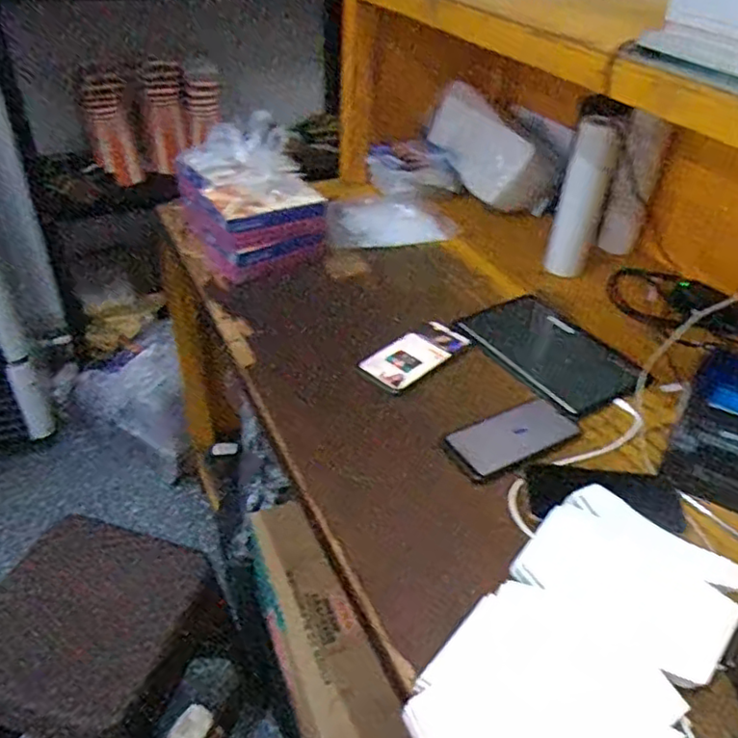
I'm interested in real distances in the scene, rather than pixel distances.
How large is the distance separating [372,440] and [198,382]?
35.17 inches

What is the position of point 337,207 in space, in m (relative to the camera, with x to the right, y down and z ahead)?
(-0.057, -0.294, 1.163)

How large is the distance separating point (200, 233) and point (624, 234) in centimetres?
73.9

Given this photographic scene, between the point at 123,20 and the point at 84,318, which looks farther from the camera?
the point at 84,318

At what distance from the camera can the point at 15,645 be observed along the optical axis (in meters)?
0.825

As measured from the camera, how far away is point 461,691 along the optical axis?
0.528m

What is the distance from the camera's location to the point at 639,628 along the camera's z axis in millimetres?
578

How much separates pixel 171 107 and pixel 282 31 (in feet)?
1.253

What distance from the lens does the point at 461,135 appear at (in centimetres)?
127.6

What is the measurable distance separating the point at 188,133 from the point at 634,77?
1475mm

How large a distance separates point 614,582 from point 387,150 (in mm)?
966

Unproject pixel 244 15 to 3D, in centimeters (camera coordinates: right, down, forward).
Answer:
(-32.7, -92.6, 167.6)

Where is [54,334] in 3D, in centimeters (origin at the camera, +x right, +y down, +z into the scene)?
(-90.4, -9.8, 182.9)

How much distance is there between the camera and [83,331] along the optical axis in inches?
76.93

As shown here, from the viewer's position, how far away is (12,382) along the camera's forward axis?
1526 millimetres

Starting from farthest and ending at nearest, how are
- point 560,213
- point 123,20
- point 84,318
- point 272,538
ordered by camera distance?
point 84,318
point 123,20
point 272,538
point 560,213

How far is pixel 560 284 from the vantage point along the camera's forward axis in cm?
106.6

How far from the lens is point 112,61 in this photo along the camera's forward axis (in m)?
1.411

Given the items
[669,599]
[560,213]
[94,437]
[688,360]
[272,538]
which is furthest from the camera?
[94,437]

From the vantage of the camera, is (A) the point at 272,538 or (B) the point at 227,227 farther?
(A) the point at 272,538

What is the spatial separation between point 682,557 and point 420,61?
1.034 meters

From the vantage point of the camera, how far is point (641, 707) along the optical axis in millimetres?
525

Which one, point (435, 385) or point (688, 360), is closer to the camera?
point (435, 385)
